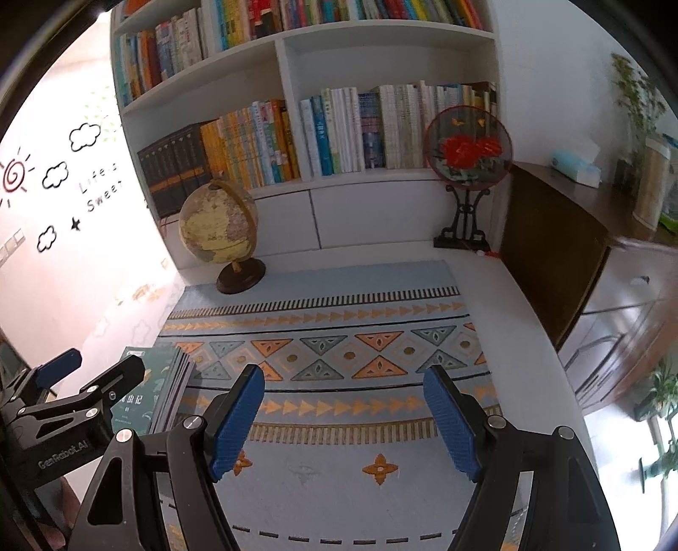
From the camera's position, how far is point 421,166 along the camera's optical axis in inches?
22.86

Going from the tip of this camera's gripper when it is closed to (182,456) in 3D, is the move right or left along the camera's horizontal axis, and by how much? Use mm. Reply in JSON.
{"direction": "left", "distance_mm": 48}

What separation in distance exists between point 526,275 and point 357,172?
48.5cm

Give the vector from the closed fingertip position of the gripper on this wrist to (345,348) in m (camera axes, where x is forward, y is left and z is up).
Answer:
(0.315, -0.005, -0.047)

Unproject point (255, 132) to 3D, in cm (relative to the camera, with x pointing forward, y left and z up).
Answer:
(52.8, 21.9, 42.1)

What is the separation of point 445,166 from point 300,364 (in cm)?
51.9

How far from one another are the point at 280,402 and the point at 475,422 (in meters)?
0.36

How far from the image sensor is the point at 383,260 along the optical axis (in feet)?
2.05

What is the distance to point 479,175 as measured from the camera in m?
0.49

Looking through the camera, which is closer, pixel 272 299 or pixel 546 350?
pixel 546 350

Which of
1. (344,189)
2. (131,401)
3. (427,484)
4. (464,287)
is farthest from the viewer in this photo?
(344,189)

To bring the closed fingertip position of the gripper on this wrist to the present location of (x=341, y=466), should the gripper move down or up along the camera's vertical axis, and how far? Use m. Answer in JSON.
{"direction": "down", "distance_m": 0.183}

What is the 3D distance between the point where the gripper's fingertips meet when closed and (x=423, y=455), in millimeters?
256

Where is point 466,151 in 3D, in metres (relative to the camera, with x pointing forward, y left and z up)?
(0.464, -0.275, 0.330)

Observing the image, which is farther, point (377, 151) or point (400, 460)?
point (377, 151)

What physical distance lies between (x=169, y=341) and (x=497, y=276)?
777 millimetres

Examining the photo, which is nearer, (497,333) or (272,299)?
(497,333)

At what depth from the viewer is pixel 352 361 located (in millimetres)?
423

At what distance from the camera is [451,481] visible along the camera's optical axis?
0.25 metres

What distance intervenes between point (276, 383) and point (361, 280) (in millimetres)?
290

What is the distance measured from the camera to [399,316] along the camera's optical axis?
1.583 feet

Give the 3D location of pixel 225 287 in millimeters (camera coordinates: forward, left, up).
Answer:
(606, 293, 32)

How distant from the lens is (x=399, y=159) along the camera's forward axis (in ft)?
1.89

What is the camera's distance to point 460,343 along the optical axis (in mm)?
414

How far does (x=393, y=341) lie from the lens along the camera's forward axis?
1.442ft

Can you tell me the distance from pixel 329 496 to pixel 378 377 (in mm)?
197

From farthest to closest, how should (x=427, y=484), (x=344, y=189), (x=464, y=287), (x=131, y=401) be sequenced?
(x=344, y=189)
(x=464, y=287)
(x=131, y=401)
(x=427, y=484)
